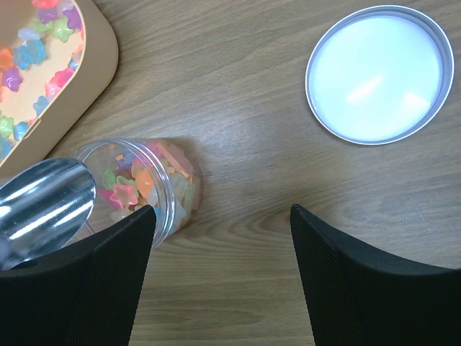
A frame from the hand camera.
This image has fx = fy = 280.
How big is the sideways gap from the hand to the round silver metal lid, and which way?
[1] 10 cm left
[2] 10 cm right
2
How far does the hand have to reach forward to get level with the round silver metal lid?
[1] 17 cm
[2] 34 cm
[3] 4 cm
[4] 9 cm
4
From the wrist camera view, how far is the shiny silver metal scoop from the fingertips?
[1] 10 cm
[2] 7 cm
1
